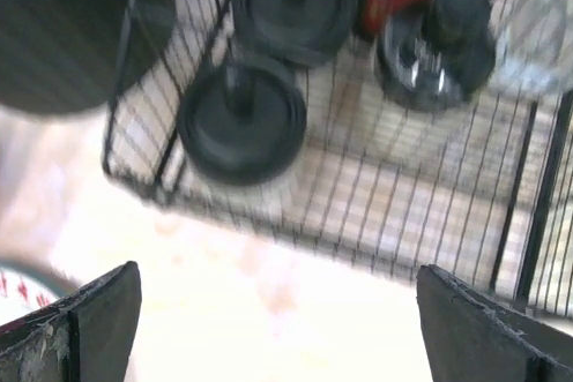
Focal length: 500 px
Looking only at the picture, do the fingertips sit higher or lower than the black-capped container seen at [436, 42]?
lower
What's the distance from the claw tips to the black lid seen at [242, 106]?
10.4 centimetres
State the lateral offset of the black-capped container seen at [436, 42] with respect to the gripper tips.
right 6.9 centimetres
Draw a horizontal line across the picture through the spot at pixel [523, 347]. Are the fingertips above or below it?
above
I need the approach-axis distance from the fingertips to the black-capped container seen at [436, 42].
12.1 centimetres
